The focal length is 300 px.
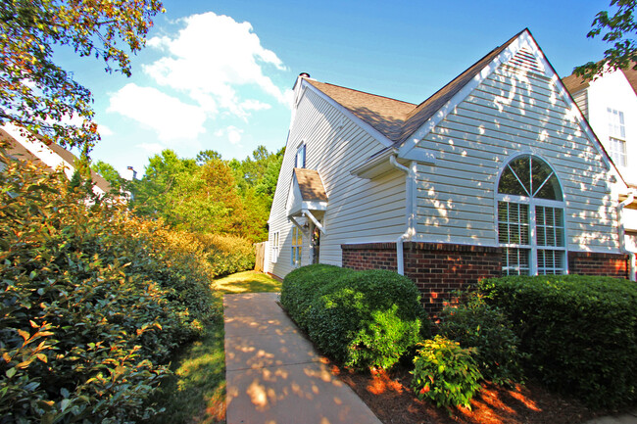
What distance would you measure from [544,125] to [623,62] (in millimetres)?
1693

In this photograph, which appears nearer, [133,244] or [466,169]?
[133,244]

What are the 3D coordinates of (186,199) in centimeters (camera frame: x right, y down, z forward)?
(-702, -68, 1580)

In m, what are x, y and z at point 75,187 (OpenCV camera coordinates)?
(-2.67, -0.27, 3.26)

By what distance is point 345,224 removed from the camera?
308 inches

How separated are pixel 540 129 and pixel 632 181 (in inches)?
220

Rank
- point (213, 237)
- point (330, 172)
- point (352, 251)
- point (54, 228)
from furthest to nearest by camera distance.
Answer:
point (213, 237), point (330, 172), point (352, 251), point (54, 228)

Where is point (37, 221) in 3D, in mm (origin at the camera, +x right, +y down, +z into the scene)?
(-2274, 79, 2402)

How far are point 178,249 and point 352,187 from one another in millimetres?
4377

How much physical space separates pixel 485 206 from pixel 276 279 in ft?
34.4

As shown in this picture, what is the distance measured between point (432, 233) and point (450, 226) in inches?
17.1

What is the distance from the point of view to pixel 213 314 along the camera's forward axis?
6.22 metres

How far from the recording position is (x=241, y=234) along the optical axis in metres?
24.0

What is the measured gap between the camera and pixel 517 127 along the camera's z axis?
20.8 ft

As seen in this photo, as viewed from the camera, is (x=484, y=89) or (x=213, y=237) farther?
(x=213, y=237)

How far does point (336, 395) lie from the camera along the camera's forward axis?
3463 millimetres

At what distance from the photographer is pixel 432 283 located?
512 cm

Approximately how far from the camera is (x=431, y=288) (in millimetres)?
5113

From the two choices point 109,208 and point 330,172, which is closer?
point 109,208

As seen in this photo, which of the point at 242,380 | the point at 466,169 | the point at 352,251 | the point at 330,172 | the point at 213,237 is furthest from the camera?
the point at 213,237

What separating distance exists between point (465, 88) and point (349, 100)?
4018 millimetres

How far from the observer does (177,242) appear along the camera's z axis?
7.34 meters

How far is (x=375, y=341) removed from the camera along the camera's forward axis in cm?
395
